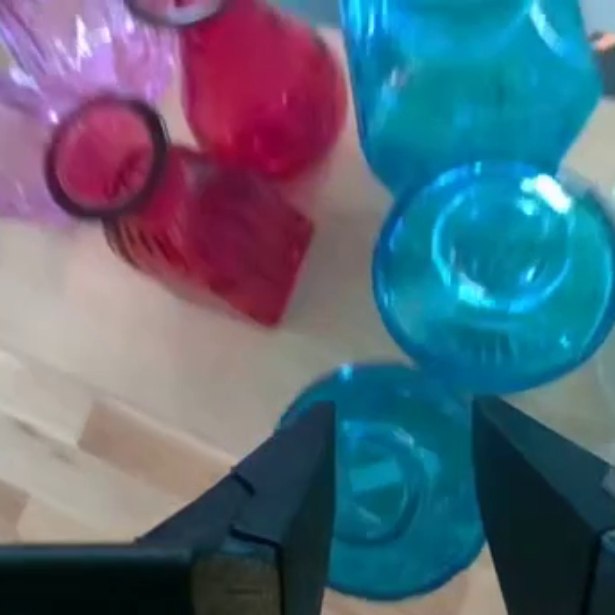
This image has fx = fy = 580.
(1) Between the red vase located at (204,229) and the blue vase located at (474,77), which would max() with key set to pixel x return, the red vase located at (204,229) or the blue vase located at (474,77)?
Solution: The blue vase.
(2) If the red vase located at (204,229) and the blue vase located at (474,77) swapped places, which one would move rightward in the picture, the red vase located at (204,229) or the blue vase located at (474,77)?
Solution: The red vase.
